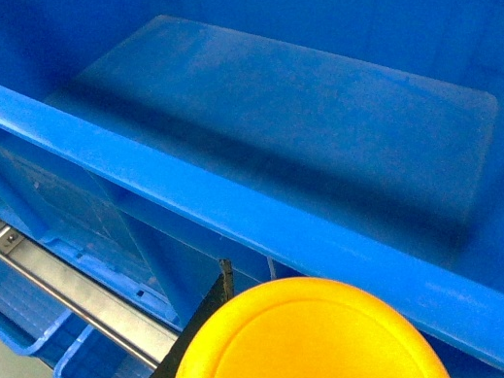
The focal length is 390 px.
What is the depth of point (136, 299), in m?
0.255
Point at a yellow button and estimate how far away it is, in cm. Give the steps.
Pixel: (317, 358)
Edges: (186, 350), (432, 350)
Size in pixels = 432 - 186 = 246 px
True size ≈ 4.0 cm
Distance from the camera = focal length * true size / size in pixels = 390 * 4.0 / 246 = 6.3 cm
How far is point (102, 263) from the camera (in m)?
0.284
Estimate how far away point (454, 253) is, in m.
0.277
